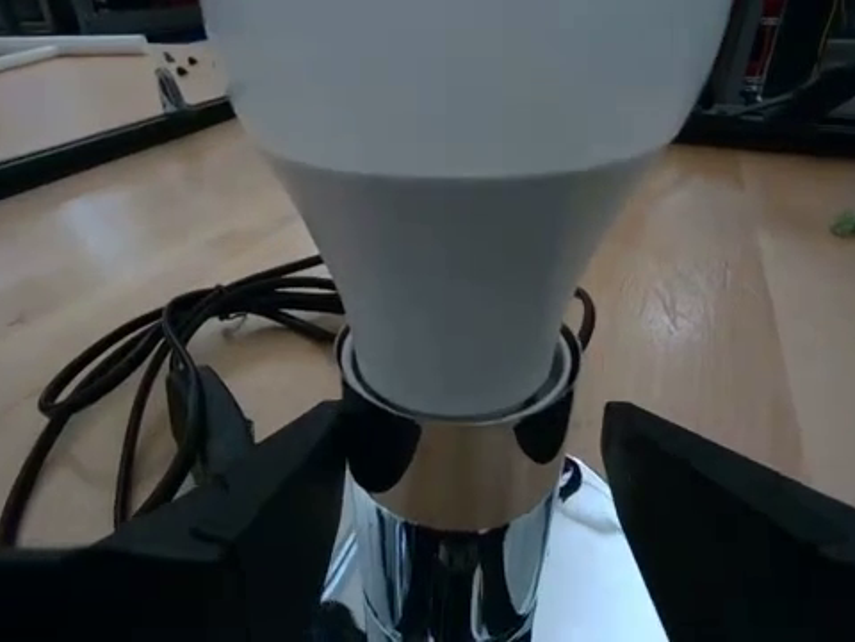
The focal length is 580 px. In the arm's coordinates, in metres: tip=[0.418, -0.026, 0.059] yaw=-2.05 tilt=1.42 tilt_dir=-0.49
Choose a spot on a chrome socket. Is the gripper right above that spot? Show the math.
Chrome socket: pixel (453, 491)
Going straight down, the gripper lands at: (454, 613)
Error right in the picture ≈ -0.006 m
Error up in the picture ≈ -0.021 m, ignoring height (the point only appears above the landing spot because of the viewpoint)
Picture right, in the arm's axes = (cos(yaw), sin(yaw)) = (cos(-2.05), sin(-2.05)) = (-0.461, -0.887)
Picture up, in the arm's axes = (-sin(yaw), cos(yaw)) = (0.887, -0.461)
Move = error right * picture right + error up * picture up = -0.006 * (-0.461, -0.887) + (-0.021) * (0.887, -0.461) = (-0.016, 0.015) m
Goal = tip + move = (0.418, -0.026) + (-0.016, 0.015) = (0.402, -0.011) m
Distance to move = sqrt((-0.016)^2 + 0.015^2) = 0.022 m
Lined up (within 0.02 m)? 0.022 >= 0.02, so no
